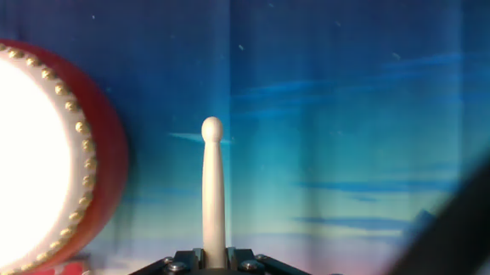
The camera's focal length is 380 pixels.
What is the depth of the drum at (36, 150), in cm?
28.2
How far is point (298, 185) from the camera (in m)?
0.39
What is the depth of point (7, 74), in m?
0.27
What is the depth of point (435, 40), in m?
0.38
